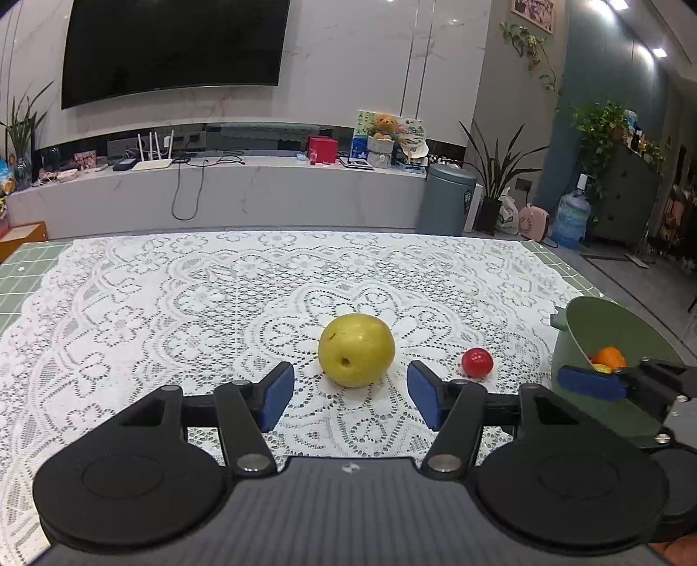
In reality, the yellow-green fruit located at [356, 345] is 0.060m wide.
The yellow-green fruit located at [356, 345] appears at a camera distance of 0.240m.
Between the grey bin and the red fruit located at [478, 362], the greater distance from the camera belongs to the grey bin.
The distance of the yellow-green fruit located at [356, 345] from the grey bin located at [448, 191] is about 1.381m.
